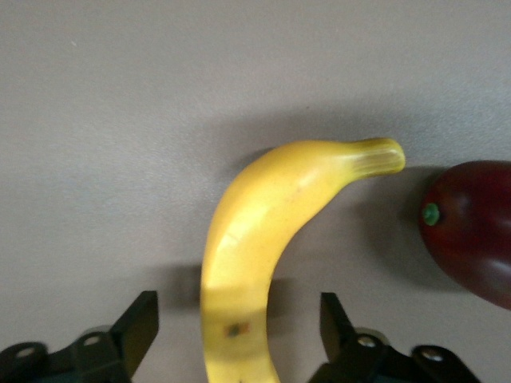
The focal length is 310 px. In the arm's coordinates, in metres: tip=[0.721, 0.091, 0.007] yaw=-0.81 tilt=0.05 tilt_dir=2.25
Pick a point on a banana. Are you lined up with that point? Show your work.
Banana: pixel (263, 207)
Where the gripper would land: (238, 311)
Gap right in the picture ≈ 0.015 m
Gap up in the picture ≈ 0.059 m
Picture right, in the arm's axes = (cos(yaw), sin(yaw)) = (cos(-0.81), sin(-0.81)) = (0.689, -0.724)
Picture up, in the arm's axes = (-sin(yaw), cos(yaw)) = (0.724, 0.689)
Move = gap right * picture right + gap up * picture up = 0.015 * (0.689, -0.724) + 0.059 * (0.724, 0.689) = (0.053, 0.030) m
Goal = tip + move = (0.721, 0.091) + (0.053, 0.030) = (0.774, 0.121) m
Length of the move = sqrt(0.053^2 + 0.030^2) = 0.061 m
Lined up (within 0.02 m)? 0.061 >= 0.02, so no
